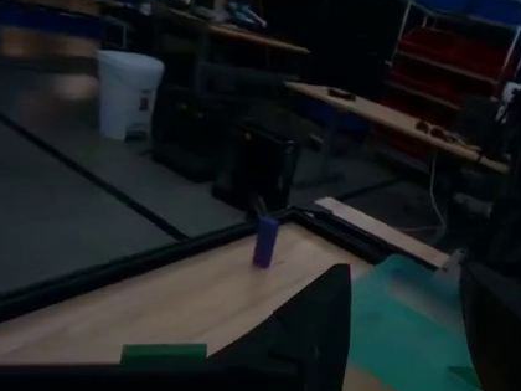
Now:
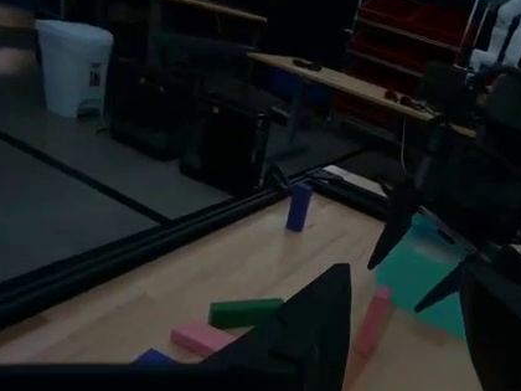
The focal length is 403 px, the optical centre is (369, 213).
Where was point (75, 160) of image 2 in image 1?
[115, 179]
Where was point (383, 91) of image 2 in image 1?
[416, 122]
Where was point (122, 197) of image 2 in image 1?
[152, 217]
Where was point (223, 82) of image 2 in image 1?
[263, 110]
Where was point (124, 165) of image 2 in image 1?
[160, 186]
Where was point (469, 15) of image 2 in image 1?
[509, 49]
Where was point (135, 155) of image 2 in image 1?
[172, 177]
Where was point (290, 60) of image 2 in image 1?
[326, 89]
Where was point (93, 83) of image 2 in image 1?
[142, 108]
